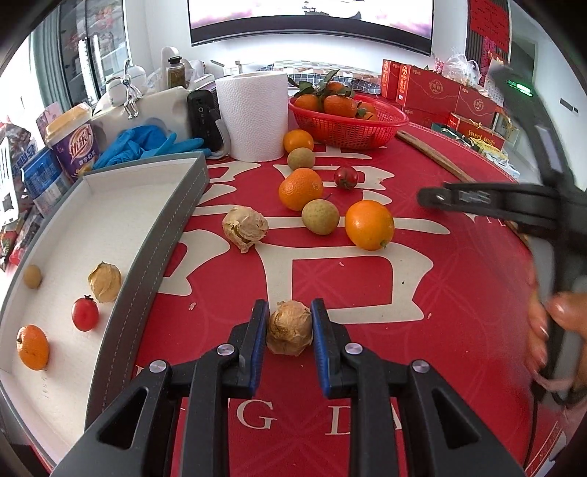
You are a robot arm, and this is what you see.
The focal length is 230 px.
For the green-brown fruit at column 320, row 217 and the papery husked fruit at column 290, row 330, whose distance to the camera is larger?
I'd go with the green-brown fruit.
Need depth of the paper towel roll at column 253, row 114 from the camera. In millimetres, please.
I'd say 198 mm.
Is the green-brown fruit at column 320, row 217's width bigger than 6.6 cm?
Nope.
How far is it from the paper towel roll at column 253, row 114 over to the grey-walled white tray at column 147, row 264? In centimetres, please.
Looks like 17.5 cm.
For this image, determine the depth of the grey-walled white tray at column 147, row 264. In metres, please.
Maybe 0.122 m.
